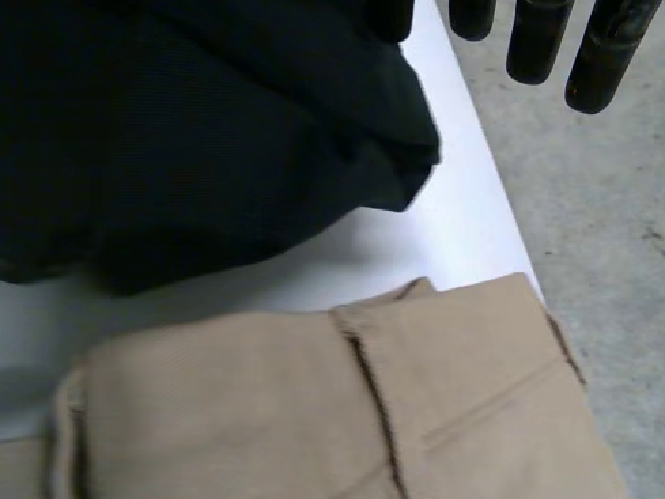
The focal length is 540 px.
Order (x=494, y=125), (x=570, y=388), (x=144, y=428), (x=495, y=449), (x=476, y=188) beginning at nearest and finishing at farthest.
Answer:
(x=144, y=428), (x=495, y=449), (x=570, y=388), (x=476, y=188), (x=494, y=125)

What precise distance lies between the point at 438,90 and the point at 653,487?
38.7 centimetres

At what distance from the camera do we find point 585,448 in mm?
194

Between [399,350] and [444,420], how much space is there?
0.074 feet

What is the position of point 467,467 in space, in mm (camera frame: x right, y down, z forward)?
(35, 56, 138)

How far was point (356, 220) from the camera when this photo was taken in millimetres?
252

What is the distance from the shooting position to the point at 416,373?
0.136 metres

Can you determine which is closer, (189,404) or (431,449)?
(189,404)

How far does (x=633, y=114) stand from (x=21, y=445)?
49.5 cm

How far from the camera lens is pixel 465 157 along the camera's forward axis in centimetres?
43.3

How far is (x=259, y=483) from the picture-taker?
9.2cm

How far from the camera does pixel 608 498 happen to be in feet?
0.637

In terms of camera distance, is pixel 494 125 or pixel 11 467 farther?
pixel 494 125

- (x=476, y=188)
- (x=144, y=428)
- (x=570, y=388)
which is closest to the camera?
(x=144, y=428)

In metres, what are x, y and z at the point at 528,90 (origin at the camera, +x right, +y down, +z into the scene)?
(0.187, -0.152, 0.495)

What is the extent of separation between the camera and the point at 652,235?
17.41 inches

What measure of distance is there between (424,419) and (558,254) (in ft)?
1.322

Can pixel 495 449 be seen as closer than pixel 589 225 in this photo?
Yes

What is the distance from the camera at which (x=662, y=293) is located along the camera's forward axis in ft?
1.442

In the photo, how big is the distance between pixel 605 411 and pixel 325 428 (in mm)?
452

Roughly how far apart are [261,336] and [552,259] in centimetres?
44.5

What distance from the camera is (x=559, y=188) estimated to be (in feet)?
1.586

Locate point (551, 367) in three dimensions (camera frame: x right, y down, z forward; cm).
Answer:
(8.0, 4.3, 19.3)
